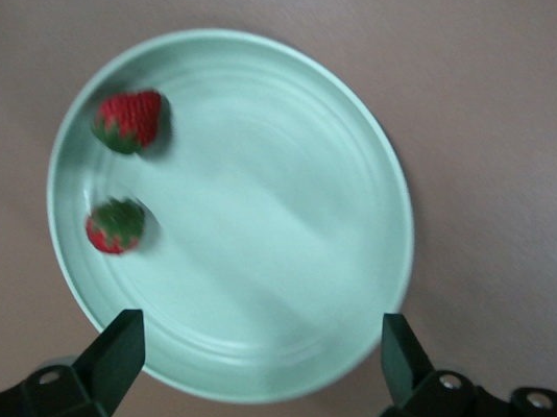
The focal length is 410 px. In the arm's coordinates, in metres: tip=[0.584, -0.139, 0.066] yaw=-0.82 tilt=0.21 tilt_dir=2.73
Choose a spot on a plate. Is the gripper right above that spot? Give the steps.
Plate: pixel (265, 241)
Spot straight below the gripper: (293, 273)
Error right in the image ≈ -0.016 m
Error up in the image ≈ 0.018 m
Image right, in the arm's axes = (cos(yaw), sin(yaw)) = (cos(-0.82), sin(-0.82)) = (0.682, -0.731)
Image up, in the arm's axes = (-sin(yaw), cos(yaw)) = (0.731, 0.682)
Move = error right · image right + error up · image up = -0.016 · (0.682, -0.731) + 0.018 · (0.731, 0.682) = (0.002, 0.024) m
Goal = tip + move = (0.584, -0.139) + (0.002, 0.024) = (0.586, -0.115) m
Distance to move = √(0.002² + 0.024²) = 0.024 m
Lined up (within 0.02 m)? 0.024 ≥ 0.02, so no
